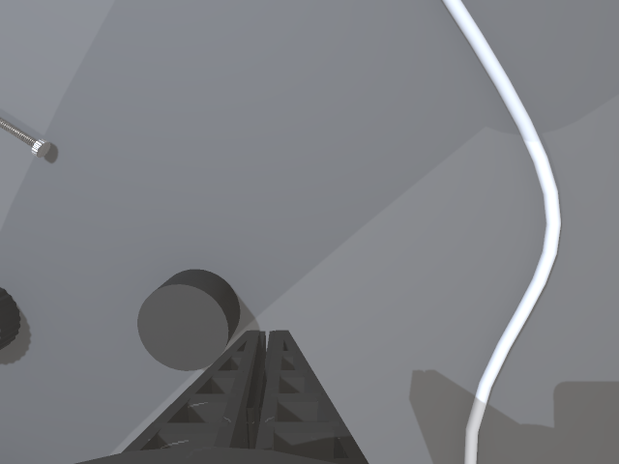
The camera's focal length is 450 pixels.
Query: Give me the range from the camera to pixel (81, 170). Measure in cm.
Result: 23.7cm.
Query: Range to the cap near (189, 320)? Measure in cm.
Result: 22.3cm.
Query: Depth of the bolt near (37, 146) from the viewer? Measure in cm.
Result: 22.6cm.
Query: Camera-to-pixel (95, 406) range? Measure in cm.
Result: 26.8cm.
